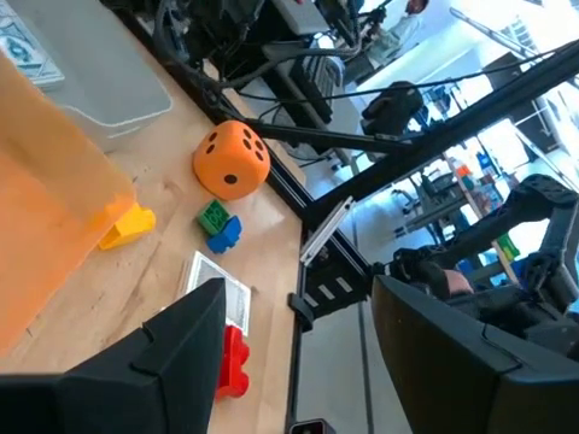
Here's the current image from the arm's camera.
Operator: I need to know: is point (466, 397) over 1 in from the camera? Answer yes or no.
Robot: yes
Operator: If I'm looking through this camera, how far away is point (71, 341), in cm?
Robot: 28.0 cm.
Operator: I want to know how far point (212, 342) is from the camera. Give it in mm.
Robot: The camera is 87 mm from point (212, 342).
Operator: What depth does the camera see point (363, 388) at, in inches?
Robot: Roughly 98.0 in.
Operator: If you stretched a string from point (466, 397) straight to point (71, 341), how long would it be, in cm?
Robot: Roughly 29.5 cm in a straight line.
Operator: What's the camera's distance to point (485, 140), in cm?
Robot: Its depth is about 488.3 cm.
